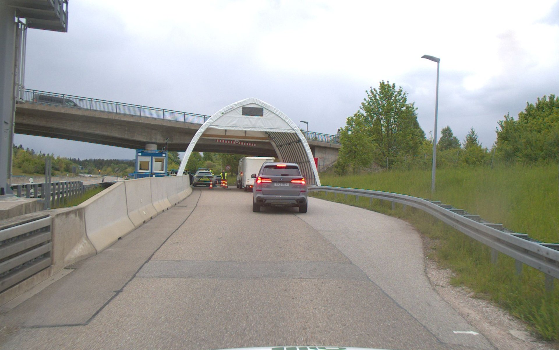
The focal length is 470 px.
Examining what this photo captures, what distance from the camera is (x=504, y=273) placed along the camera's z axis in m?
7.06

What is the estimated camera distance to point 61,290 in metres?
6.00

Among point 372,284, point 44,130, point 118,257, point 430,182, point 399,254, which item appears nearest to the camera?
point 372,284

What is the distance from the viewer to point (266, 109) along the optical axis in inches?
1399

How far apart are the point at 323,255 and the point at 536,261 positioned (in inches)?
147

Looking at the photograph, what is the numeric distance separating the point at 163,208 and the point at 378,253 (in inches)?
378

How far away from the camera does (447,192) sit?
18.7 meters

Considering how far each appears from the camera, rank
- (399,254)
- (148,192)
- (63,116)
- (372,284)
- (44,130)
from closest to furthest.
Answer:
1. (372,284)
2. (399,254)
3. (148,192)
4. (63,116)
5. (44,130)

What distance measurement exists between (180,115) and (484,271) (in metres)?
47.5

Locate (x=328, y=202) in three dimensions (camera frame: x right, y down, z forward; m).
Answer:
(2.25, 1.47, 23.64)

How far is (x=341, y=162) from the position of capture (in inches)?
2209

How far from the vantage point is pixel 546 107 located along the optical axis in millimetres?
32002

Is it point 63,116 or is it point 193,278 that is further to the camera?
point 63,116

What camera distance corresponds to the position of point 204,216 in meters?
15.3

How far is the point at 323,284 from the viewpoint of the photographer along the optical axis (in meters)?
6.47

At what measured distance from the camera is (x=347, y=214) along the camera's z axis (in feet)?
54.8

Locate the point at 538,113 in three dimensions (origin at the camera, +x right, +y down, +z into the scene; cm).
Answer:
(1677, -371, 3095)

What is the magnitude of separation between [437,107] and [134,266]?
16.7m

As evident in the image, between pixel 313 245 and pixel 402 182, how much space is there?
16.3 m

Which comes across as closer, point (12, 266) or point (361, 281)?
point (12, 266)

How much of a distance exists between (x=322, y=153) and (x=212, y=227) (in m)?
54.8

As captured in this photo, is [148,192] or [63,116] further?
[63,116]

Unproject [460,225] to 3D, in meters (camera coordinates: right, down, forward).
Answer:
(3.45, 0.98, 9.19)
